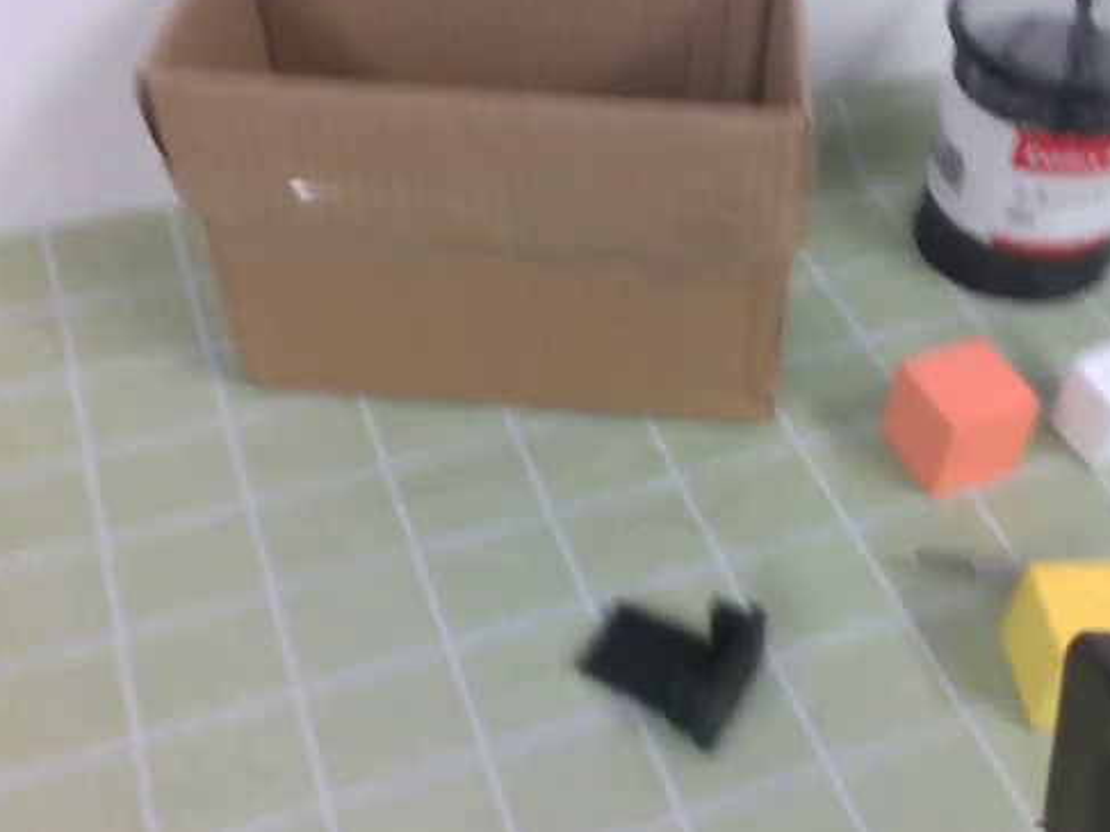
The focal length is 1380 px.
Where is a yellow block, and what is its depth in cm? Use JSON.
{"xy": [1065, 598], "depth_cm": 41.9}
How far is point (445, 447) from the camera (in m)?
0.500
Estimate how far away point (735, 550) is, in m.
0.472
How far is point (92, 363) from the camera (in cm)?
52.3
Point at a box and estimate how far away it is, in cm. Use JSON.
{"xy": [493, 158], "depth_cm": 42.2}
